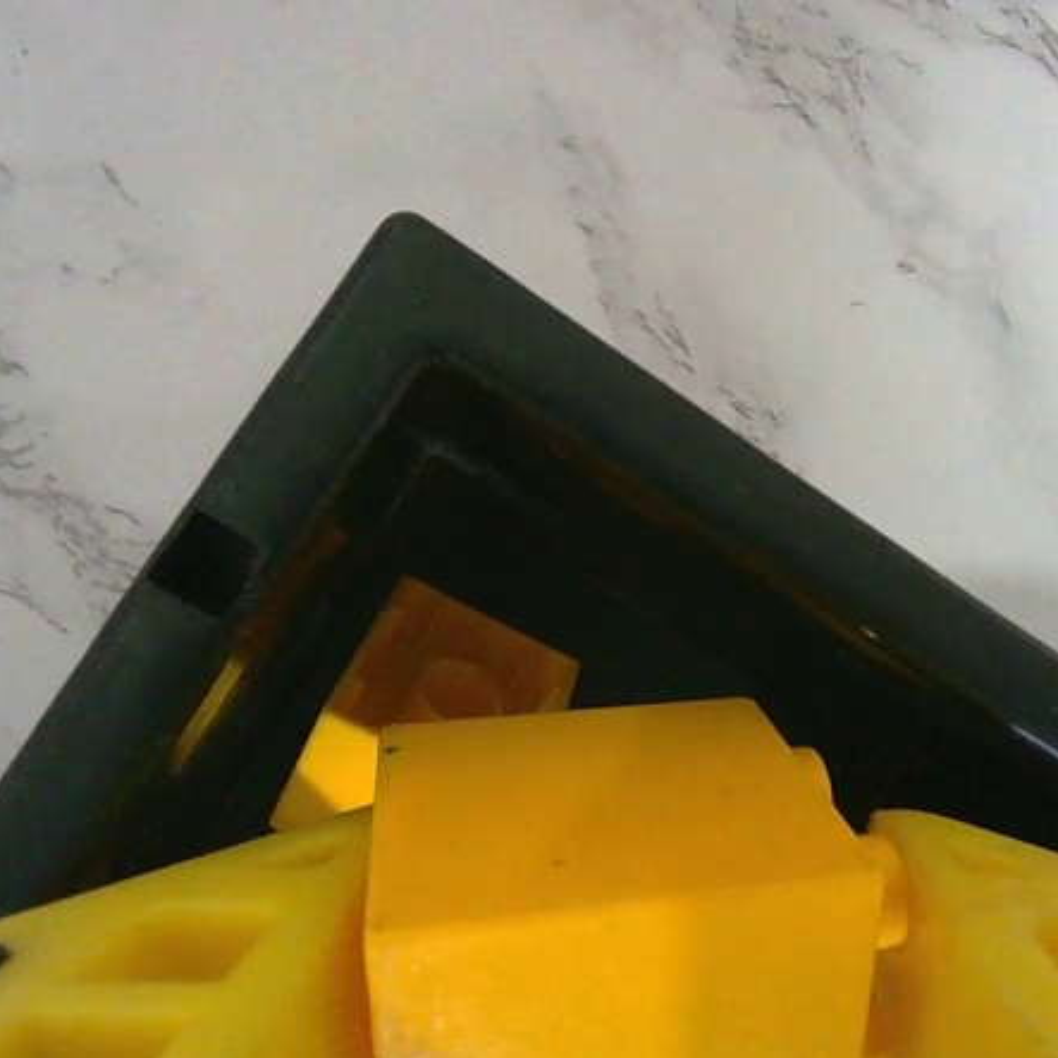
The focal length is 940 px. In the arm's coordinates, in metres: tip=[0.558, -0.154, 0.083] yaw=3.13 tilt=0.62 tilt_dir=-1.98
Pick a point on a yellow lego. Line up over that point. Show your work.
Yellow lego: pixel (619, 908)
Going straight down, the gripper lands at: (646, 860)
Error right in the picture ~ -0.009 m
Error up in the picture ~ 0.005 m (measured parallel to the ground, though from here the point appears below the landing spot)
Picture right, in the arm's axes = (cos(yaw), sin(yaw)) = (cos(3.13), sin(3.13)) = (-1.000, 0.012)
Picture up, in the arm's axes = (-sin(yaw), cos(yaw)) = (-0.012, -1.000)
Move = error right * picture right + error up * picture up = -0.009 * (-1.000, 0.012) + 0.005 * (-0.012, -1.000) = (0.009, -0.005) m
Goal = tip + move = (0.558, -0.154) + (0.009, -0.005) = (0.567, -0.159) m
Length of the move = sqrt(0.009**2 + (-0.005)**2) = 0.010 m
Lined up before moving (within 0.02 m)? 0.010 < 0.02, so yes
